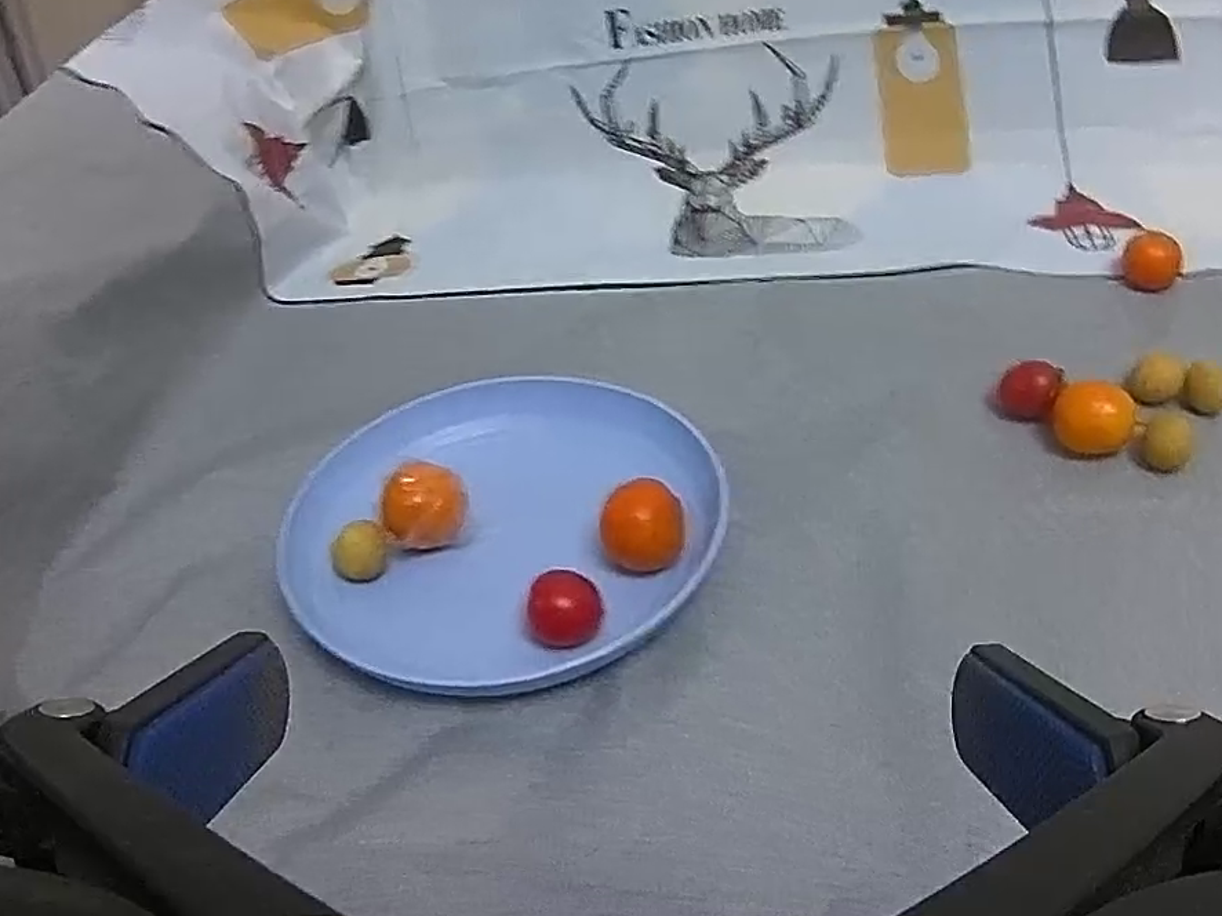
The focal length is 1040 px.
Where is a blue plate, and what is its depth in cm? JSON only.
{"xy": [535, 450], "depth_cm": 50.1}
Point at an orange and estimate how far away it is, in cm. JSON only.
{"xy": [643, 519], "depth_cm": 42.0}
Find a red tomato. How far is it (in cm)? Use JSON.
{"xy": [566, 600], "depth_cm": 39.6}
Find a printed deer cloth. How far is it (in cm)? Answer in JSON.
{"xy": [888, 90], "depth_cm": 68.2}
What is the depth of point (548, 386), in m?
0.515
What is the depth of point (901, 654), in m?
0.377
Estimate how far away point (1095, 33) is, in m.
0.633
